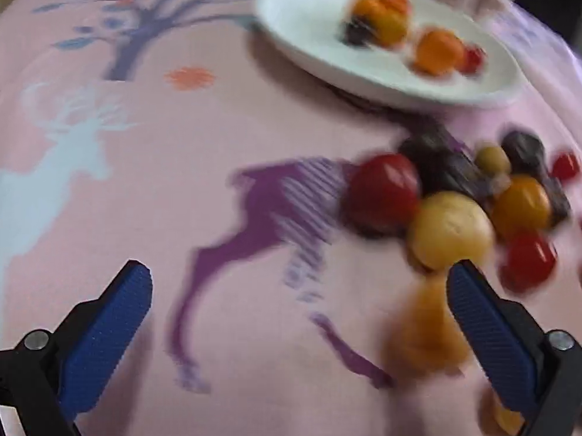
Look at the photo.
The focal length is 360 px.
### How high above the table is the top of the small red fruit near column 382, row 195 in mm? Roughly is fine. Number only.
34

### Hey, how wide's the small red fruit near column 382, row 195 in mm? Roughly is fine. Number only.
35

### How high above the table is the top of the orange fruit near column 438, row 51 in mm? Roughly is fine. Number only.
46

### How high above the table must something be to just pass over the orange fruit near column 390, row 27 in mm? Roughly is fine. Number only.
37

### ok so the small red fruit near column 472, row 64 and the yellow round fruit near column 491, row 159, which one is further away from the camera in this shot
small red fruit

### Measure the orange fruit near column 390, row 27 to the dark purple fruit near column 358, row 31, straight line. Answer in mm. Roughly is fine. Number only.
33

